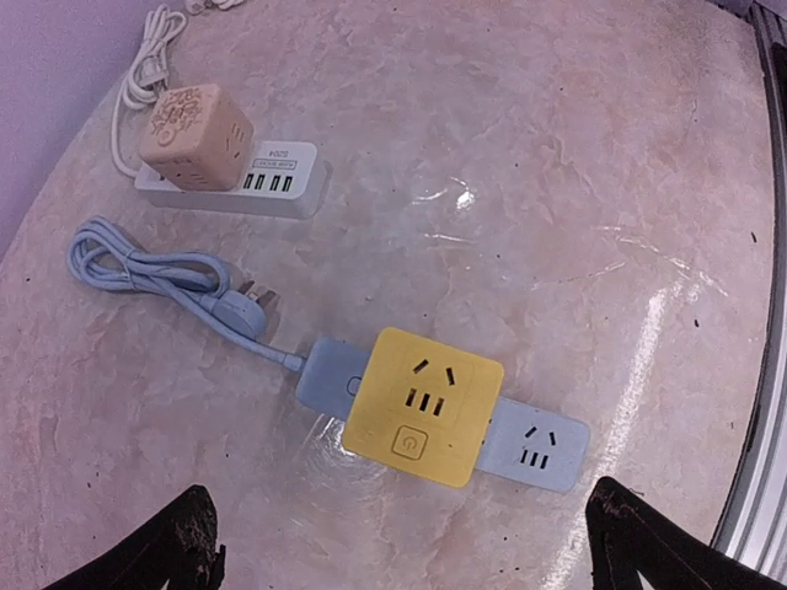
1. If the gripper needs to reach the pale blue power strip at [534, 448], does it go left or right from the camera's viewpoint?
right
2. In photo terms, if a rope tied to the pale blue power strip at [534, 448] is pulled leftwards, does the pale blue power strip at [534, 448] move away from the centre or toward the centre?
toward the centre
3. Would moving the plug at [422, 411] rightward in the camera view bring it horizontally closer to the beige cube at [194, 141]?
no
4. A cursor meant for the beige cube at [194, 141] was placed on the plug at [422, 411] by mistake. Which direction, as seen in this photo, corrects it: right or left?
left
